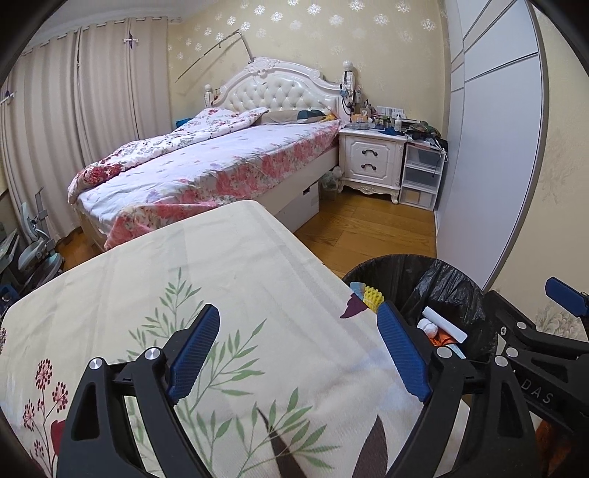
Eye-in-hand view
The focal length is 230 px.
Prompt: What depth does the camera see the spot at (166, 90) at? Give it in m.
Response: 2.184

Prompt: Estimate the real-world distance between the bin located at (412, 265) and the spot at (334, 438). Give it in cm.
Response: 33.2

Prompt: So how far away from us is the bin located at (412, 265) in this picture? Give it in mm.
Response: 375

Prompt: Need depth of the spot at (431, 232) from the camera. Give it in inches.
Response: 55.0

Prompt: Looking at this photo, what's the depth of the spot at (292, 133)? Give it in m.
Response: 1.277

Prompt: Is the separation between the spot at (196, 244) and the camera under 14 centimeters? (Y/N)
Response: N.

